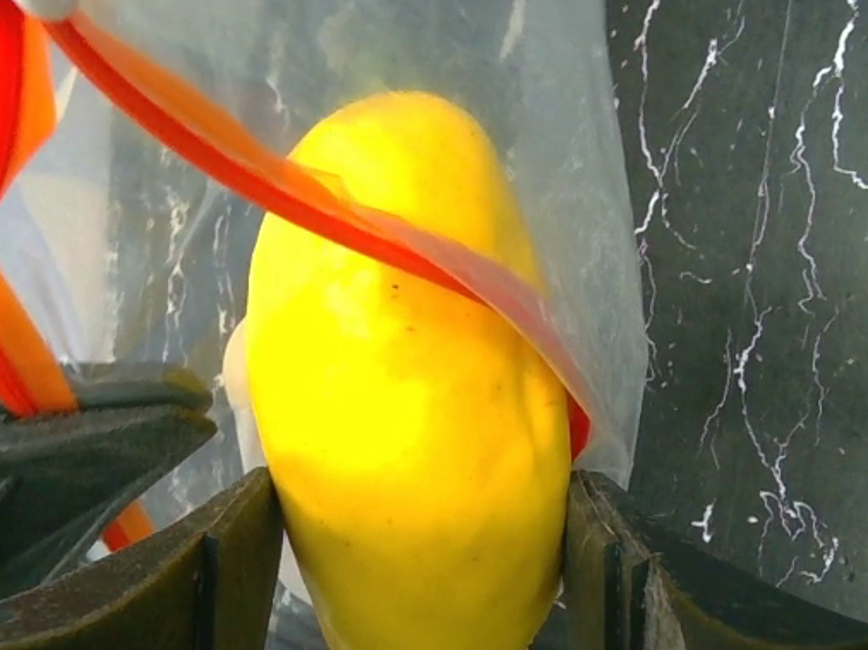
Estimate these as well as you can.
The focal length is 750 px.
> What distance is the yellow lemon-like food from the robot's fingertips? Round it.
about 4 centimetres
